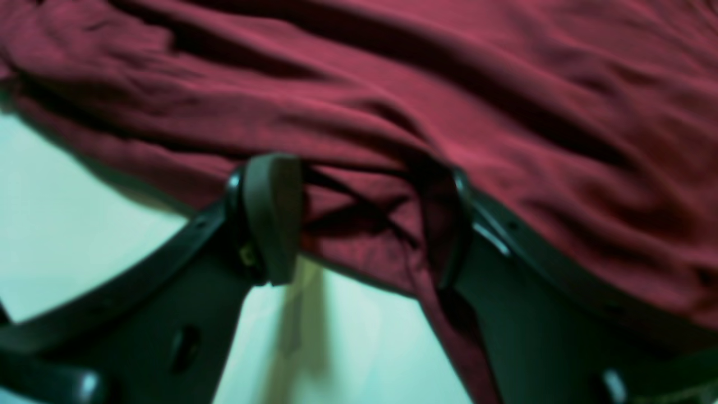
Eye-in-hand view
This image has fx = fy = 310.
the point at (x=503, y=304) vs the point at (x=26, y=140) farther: the point at (x=26, y=140)
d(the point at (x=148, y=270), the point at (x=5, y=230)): 143 millimeters
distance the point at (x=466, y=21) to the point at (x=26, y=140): 233 millimeters
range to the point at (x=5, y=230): 138 millimeters
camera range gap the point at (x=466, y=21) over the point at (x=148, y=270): 99 millimeters
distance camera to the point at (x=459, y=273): 90 millimeters
